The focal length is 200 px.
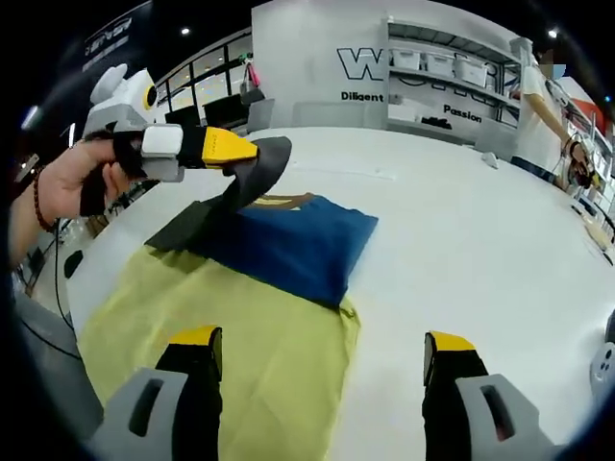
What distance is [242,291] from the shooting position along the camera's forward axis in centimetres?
19.5

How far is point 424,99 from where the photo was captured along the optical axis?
1.749 meters

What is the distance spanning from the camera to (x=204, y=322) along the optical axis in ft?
0.544

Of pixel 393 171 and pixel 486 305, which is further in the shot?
pixel 393 171

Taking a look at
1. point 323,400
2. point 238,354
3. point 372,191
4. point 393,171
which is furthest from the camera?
point 393,171

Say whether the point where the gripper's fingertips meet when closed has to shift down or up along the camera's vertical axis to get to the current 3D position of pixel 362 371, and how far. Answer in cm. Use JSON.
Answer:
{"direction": "down", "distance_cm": 4.6}

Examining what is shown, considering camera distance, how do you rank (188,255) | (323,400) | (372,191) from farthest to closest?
(372,191)
(188,255)
(323,400)

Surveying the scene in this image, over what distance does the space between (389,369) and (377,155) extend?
0.523 meters

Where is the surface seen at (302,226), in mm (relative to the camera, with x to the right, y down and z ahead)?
(-22, -18, 265)

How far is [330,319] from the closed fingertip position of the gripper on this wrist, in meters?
0.044

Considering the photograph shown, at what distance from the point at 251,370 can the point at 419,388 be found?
13.5 centimetres

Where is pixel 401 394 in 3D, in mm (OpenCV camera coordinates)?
(62, 117, 111)

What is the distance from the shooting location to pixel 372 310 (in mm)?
173

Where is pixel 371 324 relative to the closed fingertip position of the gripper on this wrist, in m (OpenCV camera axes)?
(0.034, 0.018, 0.035)

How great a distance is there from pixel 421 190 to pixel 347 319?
29.8 cm

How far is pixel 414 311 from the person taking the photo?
166 mm

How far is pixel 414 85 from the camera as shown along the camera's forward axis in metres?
1.684

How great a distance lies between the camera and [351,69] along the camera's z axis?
1794mm

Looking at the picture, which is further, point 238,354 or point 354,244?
point 354,244

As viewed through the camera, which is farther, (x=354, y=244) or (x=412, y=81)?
(x=412, y=81)

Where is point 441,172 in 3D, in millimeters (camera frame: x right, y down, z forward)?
(308, -171, 424)

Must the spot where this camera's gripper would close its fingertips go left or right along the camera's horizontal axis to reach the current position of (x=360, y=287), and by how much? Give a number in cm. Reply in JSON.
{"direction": "right", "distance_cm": 3.0}

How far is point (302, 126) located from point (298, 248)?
1.106 m

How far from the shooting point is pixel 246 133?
6.746ft

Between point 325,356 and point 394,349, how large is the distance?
5.7 centimetres

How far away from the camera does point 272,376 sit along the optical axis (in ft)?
0.426

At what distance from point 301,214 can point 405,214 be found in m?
0.155
